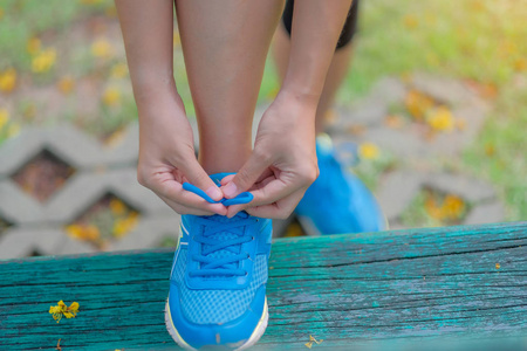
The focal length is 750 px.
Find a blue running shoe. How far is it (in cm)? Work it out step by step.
Location: (337, 199)
Opposite edges: (316, 138), (358, 232)
Span in pixels = √((358 − 316)² + (232 − 138)²) = 103 px
Actual span ≈ 14.0 cm
Depth = focal length × actual span ÷ span in pixels = 750 × 14.0 ÷ 103 = 101.9 cm
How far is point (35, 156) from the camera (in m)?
1.180
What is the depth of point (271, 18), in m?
0.711
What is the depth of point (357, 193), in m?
1.041
